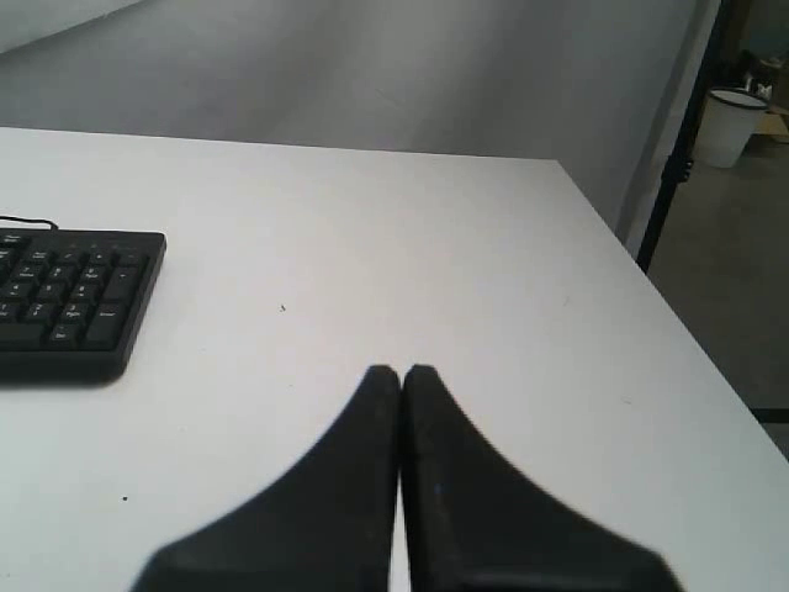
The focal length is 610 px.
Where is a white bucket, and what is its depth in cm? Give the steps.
Pixel: (739, 123)
Endpoints: (720, 167), (740, 89)
Span in pixels = √((740 - 720)² + (167 - 89)²) = 81 px
Physical span ≈ 41.5 cm
Depth = focal length × physical span / span in pixels = 610 × 41.5 / 81 = 312.5 cm
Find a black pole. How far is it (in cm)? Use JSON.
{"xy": [684, 139], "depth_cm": 93.1}
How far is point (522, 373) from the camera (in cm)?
40.0
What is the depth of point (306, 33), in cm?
80.4
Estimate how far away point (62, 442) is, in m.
0.32
